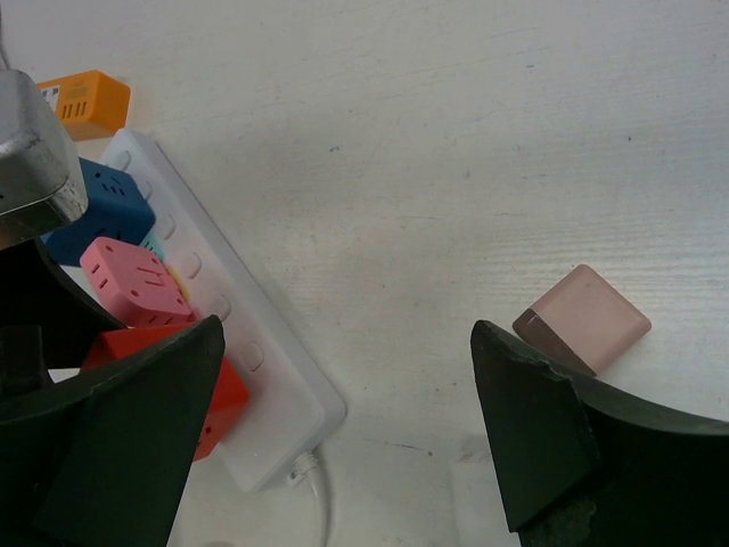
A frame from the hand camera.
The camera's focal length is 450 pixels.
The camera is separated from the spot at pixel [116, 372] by 10 centimeters.
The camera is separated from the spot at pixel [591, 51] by 23 centimeters.
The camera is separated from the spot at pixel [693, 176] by 21 centimeters.
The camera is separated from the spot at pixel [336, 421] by 26 centimeters.
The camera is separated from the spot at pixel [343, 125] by 30 centimeters.
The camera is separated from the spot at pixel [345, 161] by 30 centimeters.
